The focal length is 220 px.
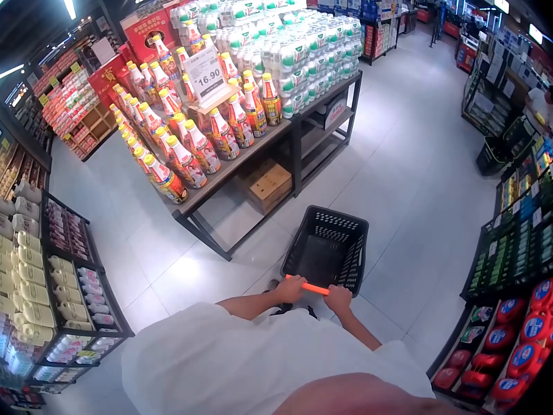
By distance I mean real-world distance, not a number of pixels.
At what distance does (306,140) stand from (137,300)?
197.9 centimetres

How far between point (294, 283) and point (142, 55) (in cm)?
151.8

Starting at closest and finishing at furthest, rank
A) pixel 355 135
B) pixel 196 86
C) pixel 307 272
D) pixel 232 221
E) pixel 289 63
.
pixel 196 86
pixel 289 63
pixel 307 272
pixel 232 221
pixel 355 135

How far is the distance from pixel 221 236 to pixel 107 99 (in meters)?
1.56

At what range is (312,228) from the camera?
143.6 centimetres

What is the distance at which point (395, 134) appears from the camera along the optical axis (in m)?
1.89

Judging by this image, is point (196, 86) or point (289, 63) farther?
point (289, 63)

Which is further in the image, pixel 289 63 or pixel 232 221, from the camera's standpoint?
pixel 232 221

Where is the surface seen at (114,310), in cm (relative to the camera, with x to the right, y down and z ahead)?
(-148.4, 100.8, 140.4)

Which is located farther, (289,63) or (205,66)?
(289,63)

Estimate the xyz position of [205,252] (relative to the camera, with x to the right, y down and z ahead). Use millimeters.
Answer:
(-582, 379, 1690)

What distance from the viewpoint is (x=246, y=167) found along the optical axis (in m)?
1.59

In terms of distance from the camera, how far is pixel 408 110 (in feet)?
6.75

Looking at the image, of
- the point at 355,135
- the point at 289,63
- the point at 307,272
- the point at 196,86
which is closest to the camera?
the point at 196,86

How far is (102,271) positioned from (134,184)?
107.6cm

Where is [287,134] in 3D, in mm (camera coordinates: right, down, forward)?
(74, -455, 1287)

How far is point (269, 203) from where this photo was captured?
5.202ft

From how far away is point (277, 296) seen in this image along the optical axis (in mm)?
620

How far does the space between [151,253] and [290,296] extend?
167.9 cm

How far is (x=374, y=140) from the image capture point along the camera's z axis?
192.2cm

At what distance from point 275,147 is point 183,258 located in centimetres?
118.4

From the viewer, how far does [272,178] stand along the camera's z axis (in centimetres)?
154.3

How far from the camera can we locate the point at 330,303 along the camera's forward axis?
26.15 inches
